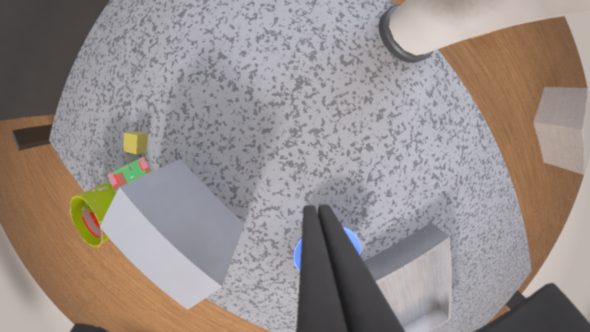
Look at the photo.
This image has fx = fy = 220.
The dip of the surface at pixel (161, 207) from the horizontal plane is 90 deg.
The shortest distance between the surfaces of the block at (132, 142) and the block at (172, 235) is 51 millimetres.
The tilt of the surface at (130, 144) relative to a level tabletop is 0 deg.
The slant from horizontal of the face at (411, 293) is 0 deg.
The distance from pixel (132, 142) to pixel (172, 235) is 166 millimetres.
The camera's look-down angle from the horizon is 77 deg.
